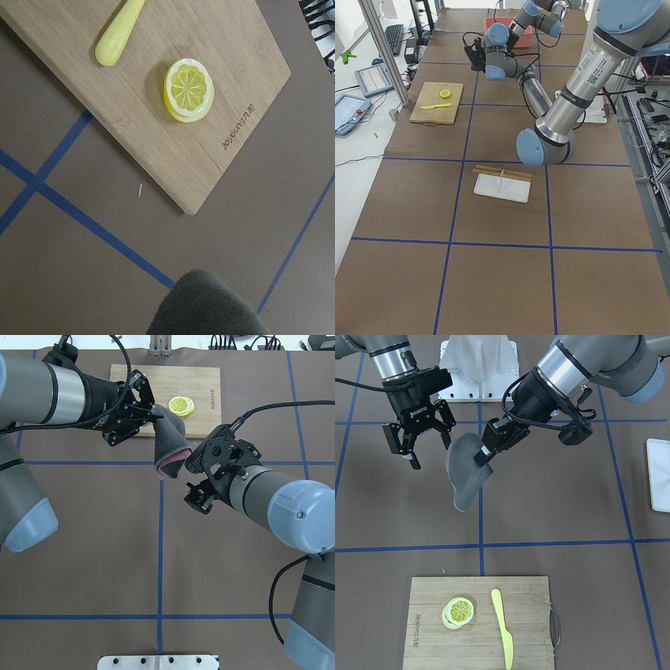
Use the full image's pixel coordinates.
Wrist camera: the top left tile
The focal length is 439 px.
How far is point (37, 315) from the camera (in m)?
0.410
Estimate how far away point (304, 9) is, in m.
0.697
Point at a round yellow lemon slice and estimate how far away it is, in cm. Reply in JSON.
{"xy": [188, 90], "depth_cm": 44.4}
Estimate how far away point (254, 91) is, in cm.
54.0
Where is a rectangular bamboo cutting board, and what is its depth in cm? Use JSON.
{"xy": [238, 56], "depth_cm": 51.0}
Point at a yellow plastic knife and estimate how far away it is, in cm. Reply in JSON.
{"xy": [125, 23], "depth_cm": 39.5}
